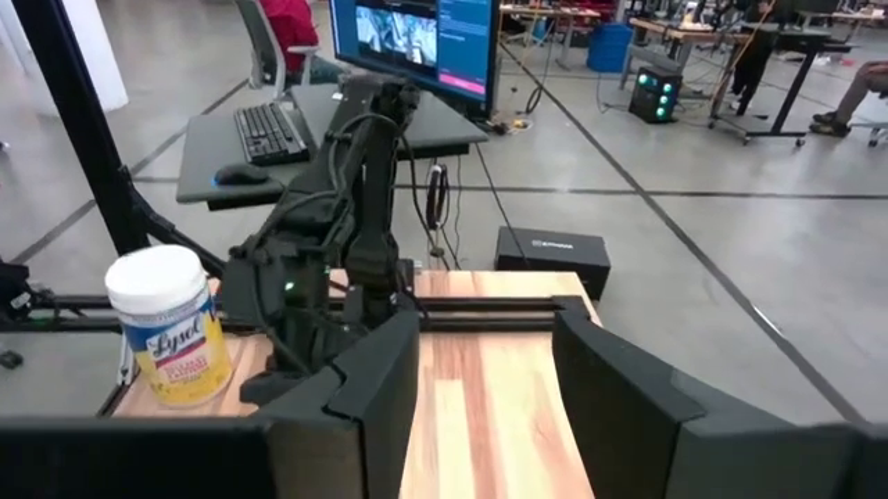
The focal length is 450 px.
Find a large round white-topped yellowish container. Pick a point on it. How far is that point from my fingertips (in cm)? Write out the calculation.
Where the fingertips would meet: at (488, 327), depth ≈ 10.9 cm
Large round white-topped yellowish container: at (156, 277), depth ≈ 54.6 cm
Ahead = object depth − fingertip depth = 54.6 − 10.9 = 43.7 cm
Right of the fingertips ≈ -36.2 cm
Down from the fingertips ≈ 1.5 cm
Total distance = √(ahead² + right² + down²) = √(43.7² + (-36.2)² + 1.5²) = 56.8 cm
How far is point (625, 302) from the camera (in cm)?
229.7
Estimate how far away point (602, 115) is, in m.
4.79
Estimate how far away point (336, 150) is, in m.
0.50
